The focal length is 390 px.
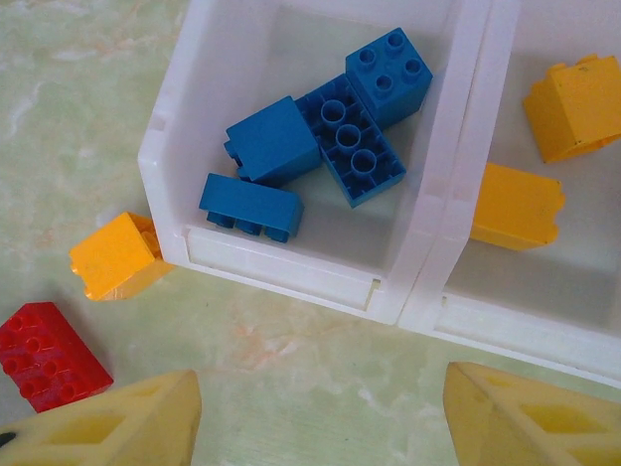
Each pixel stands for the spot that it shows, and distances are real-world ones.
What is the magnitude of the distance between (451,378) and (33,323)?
0.224m

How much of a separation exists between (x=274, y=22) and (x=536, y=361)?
0.771 ft

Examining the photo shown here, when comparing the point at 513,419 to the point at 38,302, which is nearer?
the point at 513,419

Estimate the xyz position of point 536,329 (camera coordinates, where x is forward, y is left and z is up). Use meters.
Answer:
(0.164, -0.097, -0.041)

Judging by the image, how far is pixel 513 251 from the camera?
20.9 cm

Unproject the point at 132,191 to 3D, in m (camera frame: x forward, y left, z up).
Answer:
(0.238, 0.110, 0.026)

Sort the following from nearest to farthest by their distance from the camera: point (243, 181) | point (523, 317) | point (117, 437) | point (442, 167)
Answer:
point (117, 437) < point (442, 167) < point (523, 317) < point (243, 181)

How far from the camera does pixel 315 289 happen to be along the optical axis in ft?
0.603

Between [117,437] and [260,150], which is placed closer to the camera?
[117,437]

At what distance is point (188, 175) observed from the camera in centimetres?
17.9

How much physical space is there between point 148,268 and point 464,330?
159 mm

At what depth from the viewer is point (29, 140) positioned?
249 mm

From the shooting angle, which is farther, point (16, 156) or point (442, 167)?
point (16, 156)

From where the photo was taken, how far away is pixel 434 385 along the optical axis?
0.207 meters

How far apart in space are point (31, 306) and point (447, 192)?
0.227 m

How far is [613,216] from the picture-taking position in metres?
0.207

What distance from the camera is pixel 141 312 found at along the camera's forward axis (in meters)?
0.228

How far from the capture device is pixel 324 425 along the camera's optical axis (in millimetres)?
210

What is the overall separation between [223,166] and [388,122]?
0.310 feet

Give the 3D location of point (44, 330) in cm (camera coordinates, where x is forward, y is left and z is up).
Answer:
(21.2, 14.7, -5.4)

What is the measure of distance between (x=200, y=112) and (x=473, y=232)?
0.143 m

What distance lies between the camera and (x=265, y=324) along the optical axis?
22.0 cm

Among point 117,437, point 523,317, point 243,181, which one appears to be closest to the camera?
point 117,437
